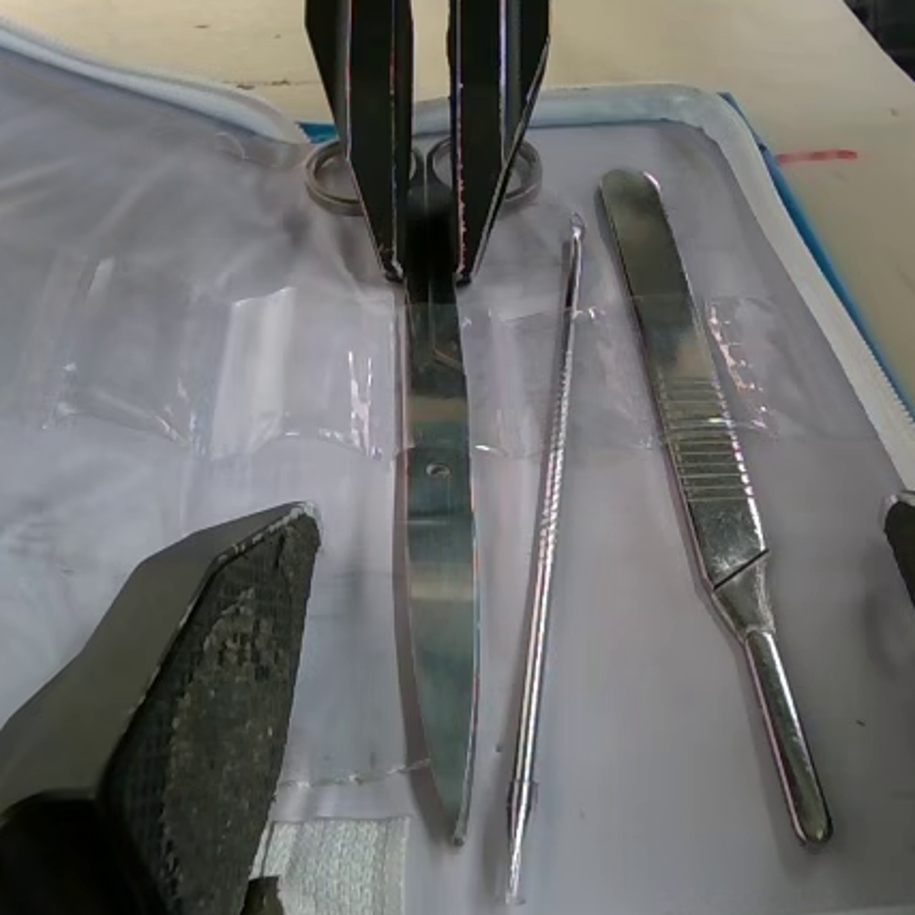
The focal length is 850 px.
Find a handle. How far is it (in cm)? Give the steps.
Location: (802, 785)
Endpoints: (752, 631), (819, 843)
Size in the image = sqrt((819 - 752)^2 + (843 - 631)^2) = 222 px
Real size: about 2.2 cm
Distance = focal length * real size / size in the image = 850 * 2.2 / 222 = 8.4 cm
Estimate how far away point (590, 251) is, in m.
0.140
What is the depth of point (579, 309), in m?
0.131
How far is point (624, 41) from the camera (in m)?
0.193
